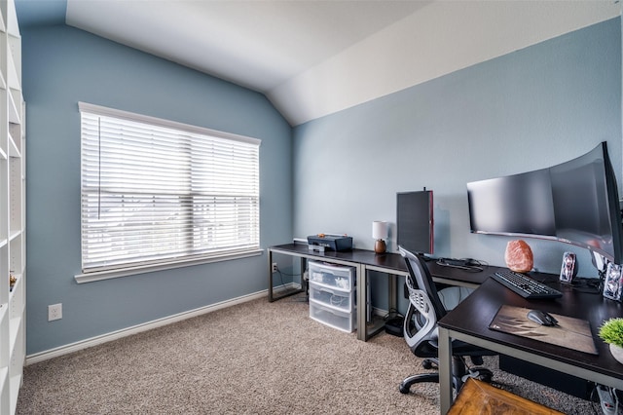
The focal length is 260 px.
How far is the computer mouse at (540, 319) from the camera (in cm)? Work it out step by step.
Endpoints: (527, 314), (558, 322)
True size ≈ 12.9 cm
Apparent size = √((558 - 527)² + (322 - 314)²) = 32 px
Depth = focal length × true size / apparent size = 260 × 12.9 / 32 = 104.8 cm
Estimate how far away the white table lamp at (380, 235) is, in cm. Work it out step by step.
Endpoints: (380, 220), (380, 254)
True size ≈ 33.5 cm
Apparent size = 254 - 220 = 34 px
Depth = focal length × true size / apparent size = 260 × 33.5 / 34 = 256.2 cm
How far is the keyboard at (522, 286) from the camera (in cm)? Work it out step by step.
Endpoints: (498, 271), (556, 298)
True size ≈ 35.2 cm
Apparent size = √((556 - 498)² + (298 - 271)²) = 64 px
Depth = focal length × true size / apparent size = 260 × 35.2 / 64 = 143.0 cm
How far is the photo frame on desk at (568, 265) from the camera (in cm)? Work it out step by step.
Endpoints: (571, 252), (566, 284)
True size ≈ 19.7 cm
Apparent size = √((571 - 566)² + (284 - 252)²) = 32 px
Depth = focal length × true size / apparent size = 260 × 19.7 / 32 = 160.1 cm
